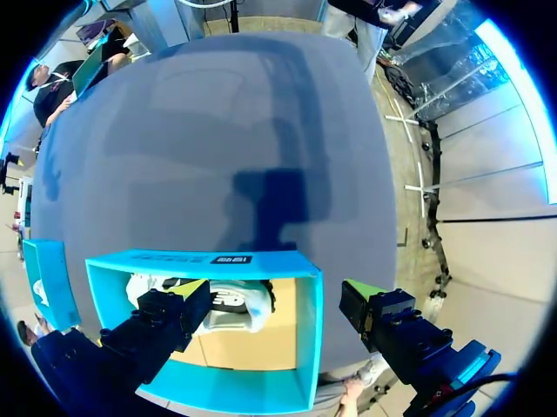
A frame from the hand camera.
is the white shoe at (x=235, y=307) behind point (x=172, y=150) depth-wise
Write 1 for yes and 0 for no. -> 0
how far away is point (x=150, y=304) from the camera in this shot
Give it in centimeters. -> ~6.2 cm
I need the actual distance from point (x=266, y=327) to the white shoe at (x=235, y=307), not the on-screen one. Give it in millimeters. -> ~97 mm
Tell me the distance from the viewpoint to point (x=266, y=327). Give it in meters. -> ~0.317 m
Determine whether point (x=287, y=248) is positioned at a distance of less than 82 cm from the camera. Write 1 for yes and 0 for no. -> 1
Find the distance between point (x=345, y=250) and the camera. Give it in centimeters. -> ~34.1 cm
